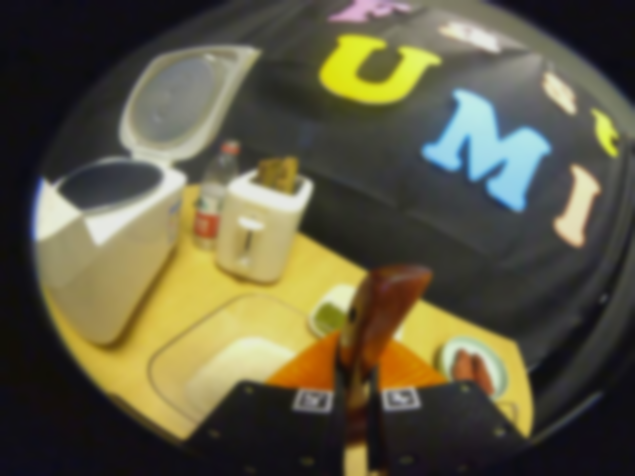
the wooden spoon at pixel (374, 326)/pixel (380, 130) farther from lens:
pixel (380, 130)
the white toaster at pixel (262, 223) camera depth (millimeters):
281
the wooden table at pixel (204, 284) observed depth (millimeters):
296
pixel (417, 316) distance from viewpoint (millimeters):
399
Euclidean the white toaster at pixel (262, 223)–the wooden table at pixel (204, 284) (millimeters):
144
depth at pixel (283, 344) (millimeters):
250
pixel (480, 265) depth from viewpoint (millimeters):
466
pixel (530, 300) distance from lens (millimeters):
397
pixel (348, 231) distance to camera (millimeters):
579
